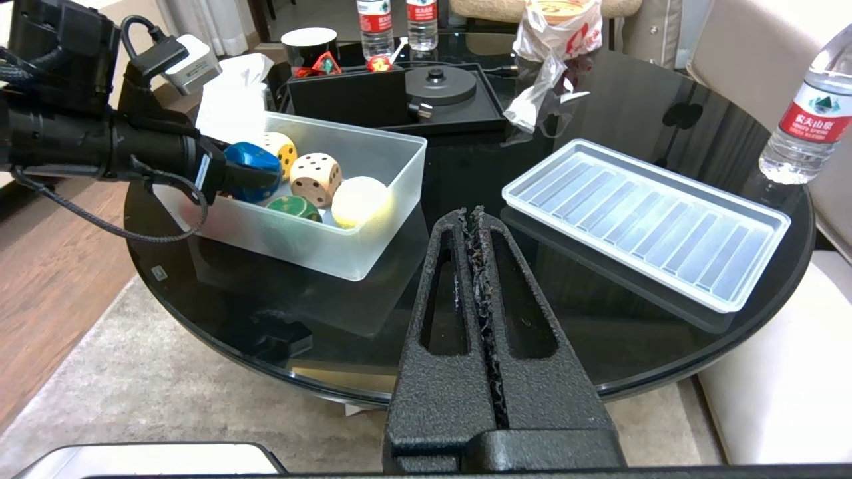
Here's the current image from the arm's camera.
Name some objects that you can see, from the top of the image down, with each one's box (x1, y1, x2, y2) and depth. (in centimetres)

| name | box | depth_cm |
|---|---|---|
| beige chair | [688, 0, 852, 464] | 64.0 |
| plastic water bottle | [759, 25, 852, 184] | 48.4 |
| black cup | [281, 27, 339, 73] | 67.1 |
| crumpled plastic bag | [504, 51, 588, 134] | 71.9 |
| crumpled plastic bag | [196, 53, 274, 145] | 63.7 |
| translucent plastic bin | [154, 112, 427, 281] | 50.4 |
| wooden die | [264, 132, 297, 181] | 53.2 |
| clear plastic tray | [503, 140, 790, 313] | 45.6 |
| wooden die | [290, 153, 343, 208] | 48.5 |
| pale yellow ball | [331, 176, 391, 229] | 43.6 |

